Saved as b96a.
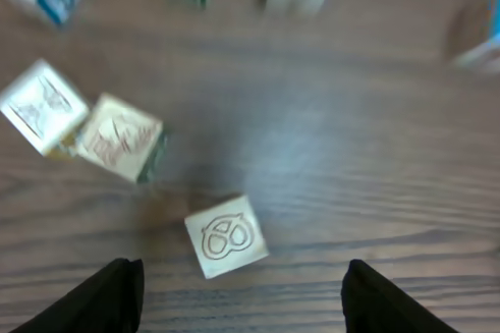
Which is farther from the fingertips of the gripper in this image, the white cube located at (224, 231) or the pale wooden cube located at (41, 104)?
The pale wooden cube.
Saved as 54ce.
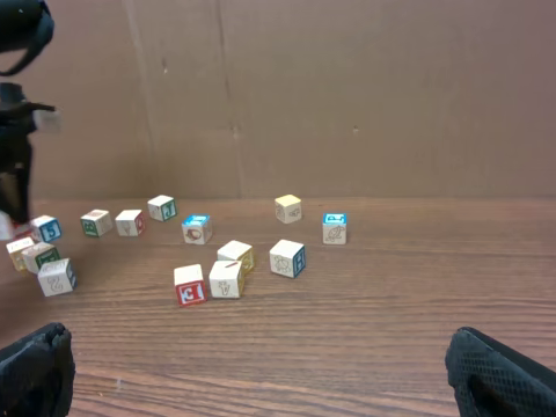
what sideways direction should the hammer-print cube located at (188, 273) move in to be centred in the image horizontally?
Right.
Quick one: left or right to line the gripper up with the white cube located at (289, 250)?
Right.
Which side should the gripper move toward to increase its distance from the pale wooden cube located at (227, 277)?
Right.
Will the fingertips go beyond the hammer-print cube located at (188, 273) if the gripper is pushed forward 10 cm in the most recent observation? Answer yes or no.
No.
